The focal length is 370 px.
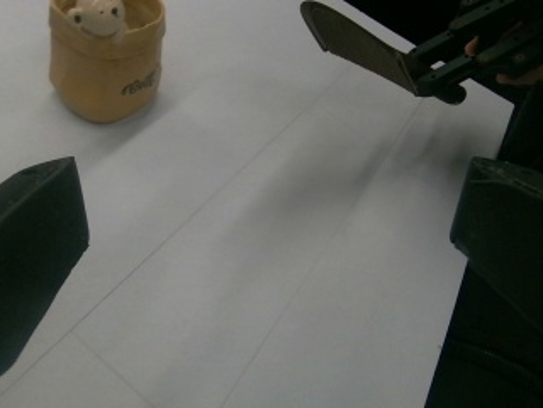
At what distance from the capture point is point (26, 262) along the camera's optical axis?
0.063 metres

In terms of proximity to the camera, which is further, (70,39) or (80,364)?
(70,39)

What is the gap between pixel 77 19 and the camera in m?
0.207

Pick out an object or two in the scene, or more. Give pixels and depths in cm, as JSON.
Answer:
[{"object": "pouch", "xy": [106, 63], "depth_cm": 24.1}]

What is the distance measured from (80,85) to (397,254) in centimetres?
27.7

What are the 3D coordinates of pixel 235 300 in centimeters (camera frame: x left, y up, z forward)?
(2.4, -6.3, 24.2)

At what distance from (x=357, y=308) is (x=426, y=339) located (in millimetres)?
56

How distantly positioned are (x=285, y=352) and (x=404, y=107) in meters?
0.323

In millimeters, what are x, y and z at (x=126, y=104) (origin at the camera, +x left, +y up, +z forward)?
(112, 76, 276)

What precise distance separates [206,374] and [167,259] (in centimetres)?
7.6

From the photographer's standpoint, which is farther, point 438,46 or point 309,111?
point 309,111

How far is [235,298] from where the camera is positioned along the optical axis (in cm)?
24.3

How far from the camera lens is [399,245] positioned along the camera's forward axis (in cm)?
31.7

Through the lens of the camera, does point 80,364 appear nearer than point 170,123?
Yes

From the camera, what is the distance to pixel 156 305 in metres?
0.223

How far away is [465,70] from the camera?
29.0 cm

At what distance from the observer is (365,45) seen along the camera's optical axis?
0.242 m

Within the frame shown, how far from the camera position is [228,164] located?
0.304 metres
